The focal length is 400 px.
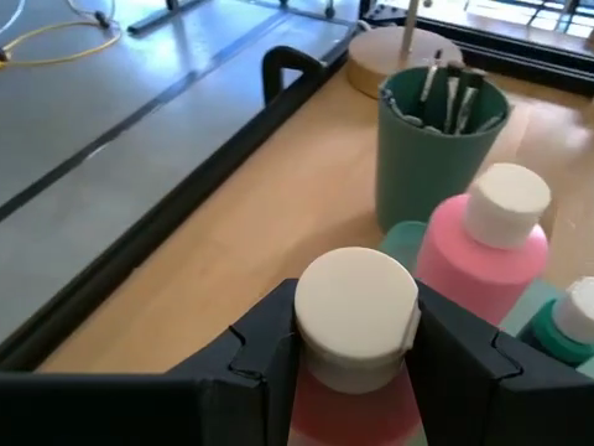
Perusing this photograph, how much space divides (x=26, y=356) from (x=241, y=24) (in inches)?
107.25

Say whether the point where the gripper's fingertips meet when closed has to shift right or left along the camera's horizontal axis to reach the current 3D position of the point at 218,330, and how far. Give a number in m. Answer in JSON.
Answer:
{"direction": "left", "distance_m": 0.071}

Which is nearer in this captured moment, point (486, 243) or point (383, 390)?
point (383, 390)

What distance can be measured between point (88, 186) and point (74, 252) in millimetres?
335

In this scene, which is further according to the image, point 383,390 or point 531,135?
point 531,135

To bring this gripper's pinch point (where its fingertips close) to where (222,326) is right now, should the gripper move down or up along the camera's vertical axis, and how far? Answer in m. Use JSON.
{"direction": "down", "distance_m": 0.055}

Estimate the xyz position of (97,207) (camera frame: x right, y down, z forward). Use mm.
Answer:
(-759, -59, 1546)

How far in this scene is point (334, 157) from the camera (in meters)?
0.411

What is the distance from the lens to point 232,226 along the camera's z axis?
354 millimetres

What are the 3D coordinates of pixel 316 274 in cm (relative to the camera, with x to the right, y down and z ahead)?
(0.4, 1.1, 8.8)

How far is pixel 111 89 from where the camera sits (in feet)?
6.895

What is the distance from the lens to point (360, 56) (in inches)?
19.15

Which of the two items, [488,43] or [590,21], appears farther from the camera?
[590,21]

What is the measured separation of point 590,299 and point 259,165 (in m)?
0.298

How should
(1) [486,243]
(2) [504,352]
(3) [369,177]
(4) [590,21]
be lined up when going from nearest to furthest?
(2) [504,352], (1) [486,243], (3) [369,177], (4) [590,21]

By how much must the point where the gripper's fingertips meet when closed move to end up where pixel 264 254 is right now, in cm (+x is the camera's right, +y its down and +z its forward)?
(-4.1, 0.6, 22.5)

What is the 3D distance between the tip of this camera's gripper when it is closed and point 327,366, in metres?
0.029

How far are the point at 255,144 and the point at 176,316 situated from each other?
0.197m

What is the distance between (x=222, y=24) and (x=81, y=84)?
0.982m

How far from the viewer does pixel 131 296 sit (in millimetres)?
310

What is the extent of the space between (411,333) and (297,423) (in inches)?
1.50

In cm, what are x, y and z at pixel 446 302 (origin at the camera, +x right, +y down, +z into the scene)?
(3.3, 1.8, 8.7)

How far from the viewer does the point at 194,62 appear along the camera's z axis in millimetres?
2282

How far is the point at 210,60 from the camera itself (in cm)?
230.4

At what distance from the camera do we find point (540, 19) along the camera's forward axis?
61.0cm

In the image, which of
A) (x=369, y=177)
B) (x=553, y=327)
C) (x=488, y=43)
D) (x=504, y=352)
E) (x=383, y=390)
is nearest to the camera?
(x=504, y=352)

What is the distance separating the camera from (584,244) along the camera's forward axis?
1.092ft
